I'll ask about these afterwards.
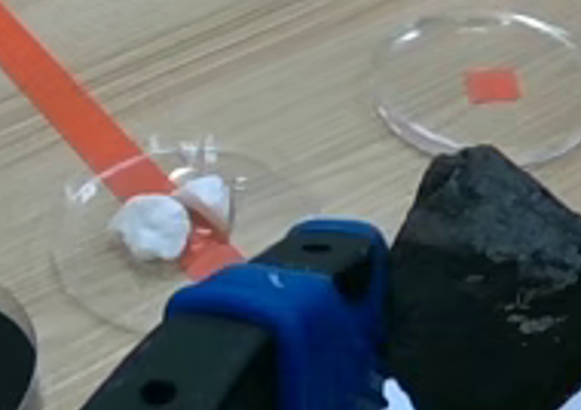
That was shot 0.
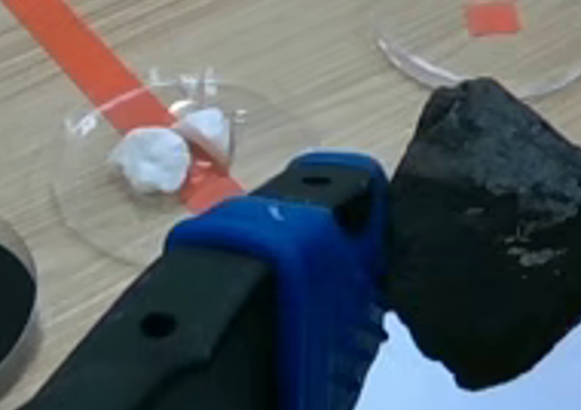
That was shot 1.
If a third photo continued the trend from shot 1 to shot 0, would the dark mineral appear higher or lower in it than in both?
Lower

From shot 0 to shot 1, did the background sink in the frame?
No

